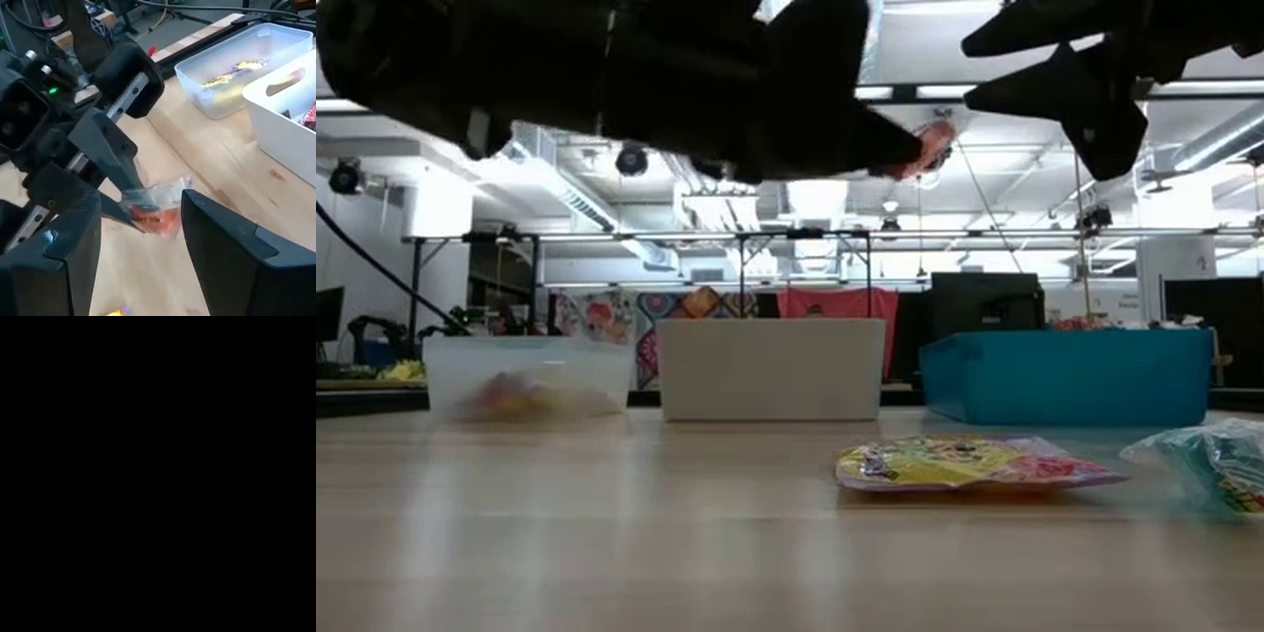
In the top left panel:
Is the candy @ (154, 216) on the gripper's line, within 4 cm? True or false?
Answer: True.
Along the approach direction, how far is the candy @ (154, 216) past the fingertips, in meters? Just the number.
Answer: 0.024
